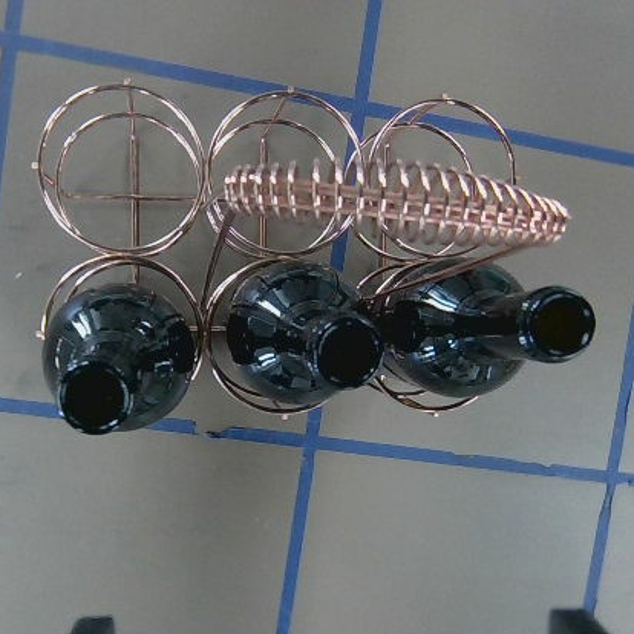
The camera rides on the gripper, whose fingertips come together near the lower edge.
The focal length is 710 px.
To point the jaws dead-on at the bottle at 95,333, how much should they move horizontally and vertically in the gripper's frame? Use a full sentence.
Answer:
To center the bottle at 95,333 on the tool axis, the gripper moves 9.1cm to the left and 6.0cm up.
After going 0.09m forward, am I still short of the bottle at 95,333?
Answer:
Yes
